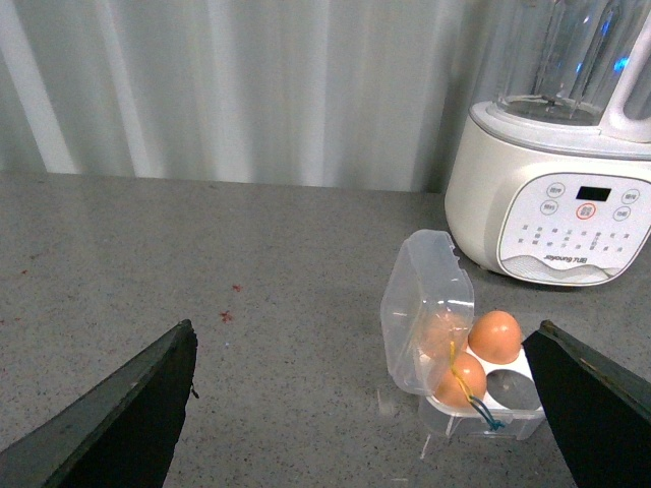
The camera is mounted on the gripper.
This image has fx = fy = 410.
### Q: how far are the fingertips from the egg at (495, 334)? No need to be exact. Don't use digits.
twenty-seven centimetres

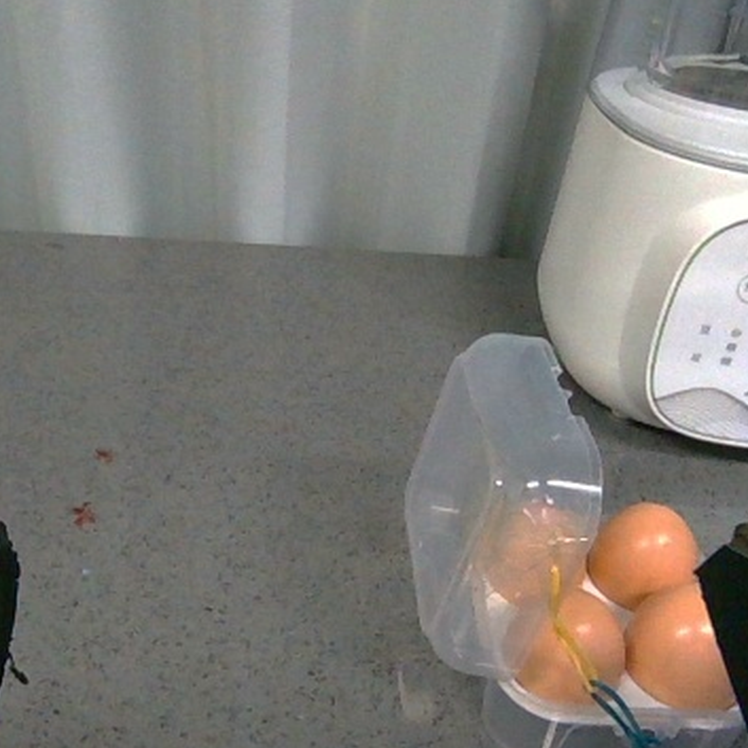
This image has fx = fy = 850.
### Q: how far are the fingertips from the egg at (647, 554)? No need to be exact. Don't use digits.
twenty-seven centimetres

